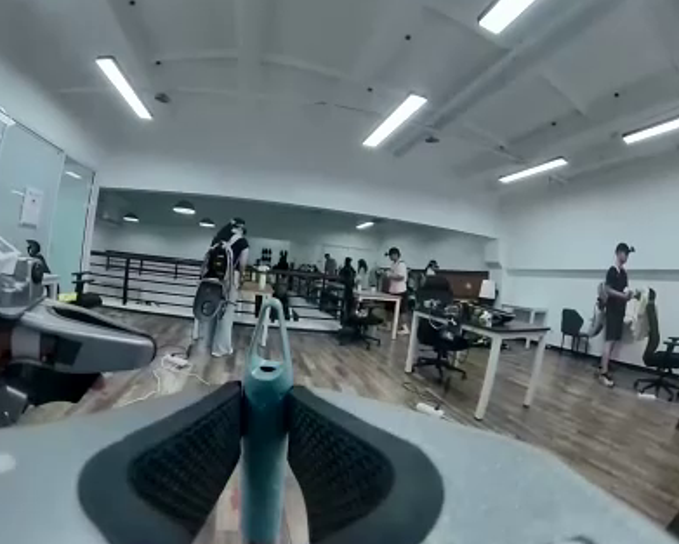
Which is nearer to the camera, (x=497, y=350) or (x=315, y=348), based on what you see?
(x=497, y=350)

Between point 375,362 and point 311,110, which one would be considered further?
point 311,110

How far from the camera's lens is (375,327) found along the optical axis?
4.475 meters

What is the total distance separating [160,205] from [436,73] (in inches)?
199.76

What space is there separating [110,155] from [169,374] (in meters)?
3.912

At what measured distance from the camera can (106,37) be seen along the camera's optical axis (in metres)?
1.494

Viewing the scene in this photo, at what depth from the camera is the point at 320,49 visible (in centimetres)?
254.6

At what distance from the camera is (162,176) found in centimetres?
342.6

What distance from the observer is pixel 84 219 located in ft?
9.391

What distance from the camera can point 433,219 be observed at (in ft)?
16.759

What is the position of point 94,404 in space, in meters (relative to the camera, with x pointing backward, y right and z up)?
(-1.137, -1.538, -0.922)

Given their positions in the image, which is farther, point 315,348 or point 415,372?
point 315,348

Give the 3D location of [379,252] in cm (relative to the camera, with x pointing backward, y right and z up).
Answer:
(-579.7, 86.7, 40.8)

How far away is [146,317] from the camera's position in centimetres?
329.4

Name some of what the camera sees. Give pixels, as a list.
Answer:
- teal handle [263, 343]

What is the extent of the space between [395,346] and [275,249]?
2832 millimetres

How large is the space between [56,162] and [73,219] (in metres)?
0.986

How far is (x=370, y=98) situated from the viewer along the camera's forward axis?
3.423 m
